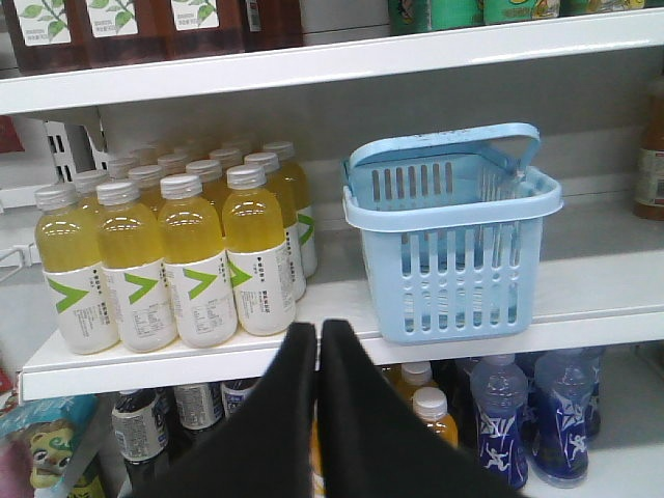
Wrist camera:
**Is the distance from the camera to the spot at pixel x=467, y=58 smaller than the distance from the camera to the spot at pixel x=133, y=190?**
yes

**Is it the case that the spot at pixel x=21, y=24 is closer to the camera than the spot at pixel x=74, y=398?**
yes

**Camera distance of the spot at pixel x=223, y=52 in inches? Tell me briefly.**
It's 20.0 in away.

**what is distance between the spot at pixel x=467, y=58 and the spot at pixel x=326, y=99
I need it in inches. Tell me briefly.**
Somewhere around 15.3 in.

**Which is closer to the camera if you compare the spot at pixel x=326, y=99 and the spot at pixel x=473, y=175? Tell me briefly.**
The nearer one is the spot at pixel x=473, y=175.

**How long would a straight line from the spot at pixel x=74, y=398 to the spot at pixel x=473, y=175 be in inches? Tell me briefly.**
roughly 27.7 in

